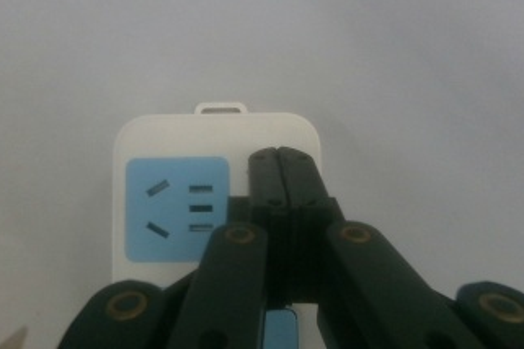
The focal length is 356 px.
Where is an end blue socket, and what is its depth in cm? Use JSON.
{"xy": [178, 207], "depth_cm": 11.8}
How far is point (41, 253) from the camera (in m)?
0.144
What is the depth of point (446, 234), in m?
0.149
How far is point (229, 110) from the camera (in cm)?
15.1
